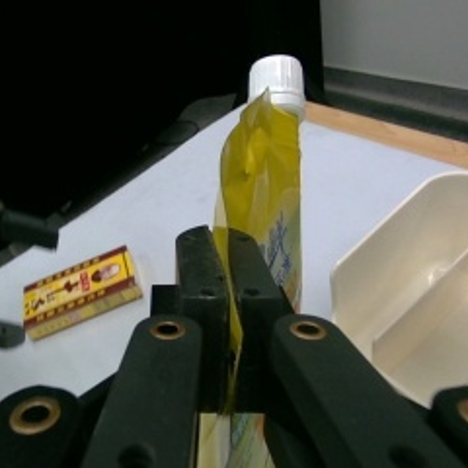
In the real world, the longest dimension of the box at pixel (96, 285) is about 4.7 inches.
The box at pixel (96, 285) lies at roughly 16.5 inches from the camera.
